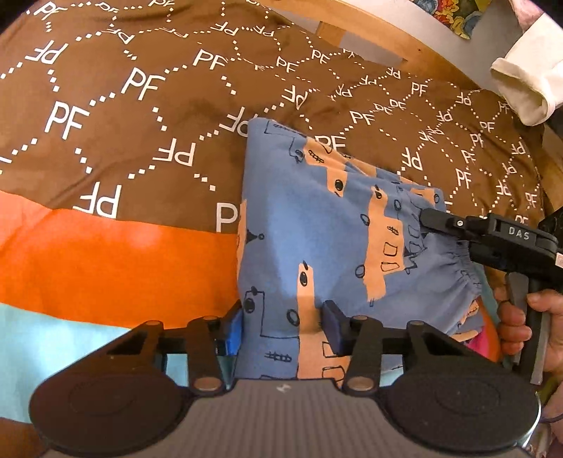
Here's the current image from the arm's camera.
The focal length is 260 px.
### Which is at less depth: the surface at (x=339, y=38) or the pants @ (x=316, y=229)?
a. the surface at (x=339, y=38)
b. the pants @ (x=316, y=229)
b. the pants @ (x=316, y=229)

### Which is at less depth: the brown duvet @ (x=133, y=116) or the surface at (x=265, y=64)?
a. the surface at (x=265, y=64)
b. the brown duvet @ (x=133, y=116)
b. the brown duvet @ (x=133, y=116)

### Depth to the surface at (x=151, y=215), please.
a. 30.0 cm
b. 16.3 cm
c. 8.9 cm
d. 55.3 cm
b. 16.3 cm

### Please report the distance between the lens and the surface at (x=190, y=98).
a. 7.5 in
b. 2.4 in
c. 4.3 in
a. 7.5 in

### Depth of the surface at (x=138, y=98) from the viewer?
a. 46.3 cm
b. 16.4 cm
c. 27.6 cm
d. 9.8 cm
b. 16.4 cm

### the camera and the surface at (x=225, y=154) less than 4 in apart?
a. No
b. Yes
a. No

